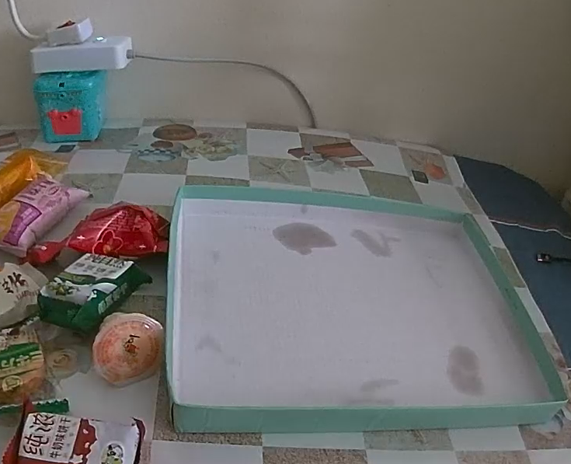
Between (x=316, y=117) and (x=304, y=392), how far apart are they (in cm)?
44.0

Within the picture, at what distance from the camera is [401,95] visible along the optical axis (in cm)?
64.0

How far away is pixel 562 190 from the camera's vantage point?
2.435ft

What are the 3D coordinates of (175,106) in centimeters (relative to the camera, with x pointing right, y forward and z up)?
(-13.8, 61.4, 17.2)

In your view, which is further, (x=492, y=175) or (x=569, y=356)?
(x=492, y=175)

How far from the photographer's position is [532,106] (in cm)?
65.6

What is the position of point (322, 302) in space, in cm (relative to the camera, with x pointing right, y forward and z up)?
(2.9, 37.0, -5.4)

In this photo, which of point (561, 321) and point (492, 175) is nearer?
point (561, 321)

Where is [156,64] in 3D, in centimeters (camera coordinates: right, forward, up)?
(-15.3, 57.7, 22.4)

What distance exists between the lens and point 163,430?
0.850 ft

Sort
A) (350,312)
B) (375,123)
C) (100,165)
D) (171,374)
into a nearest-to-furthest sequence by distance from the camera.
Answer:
(171,374), (350,312), (100,165), (375,123)

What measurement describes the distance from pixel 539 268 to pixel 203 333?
392 millimetres

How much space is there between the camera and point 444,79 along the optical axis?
629 millimetres

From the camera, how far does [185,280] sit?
363 millimetres

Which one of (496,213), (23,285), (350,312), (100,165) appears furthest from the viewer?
(496,213)

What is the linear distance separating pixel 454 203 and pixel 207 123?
12.73 inches

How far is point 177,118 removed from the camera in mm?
619

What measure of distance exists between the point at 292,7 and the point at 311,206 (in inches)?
11.03

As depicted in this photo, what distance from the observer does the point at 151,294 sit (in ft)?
1.150

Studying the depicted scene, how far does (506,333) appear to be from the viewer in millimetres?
383

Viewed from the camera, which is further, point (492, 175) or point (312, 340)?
point (492, 175)

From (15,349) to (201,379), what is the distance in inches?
4.91

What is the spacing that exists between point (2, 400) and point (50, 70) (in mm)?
404
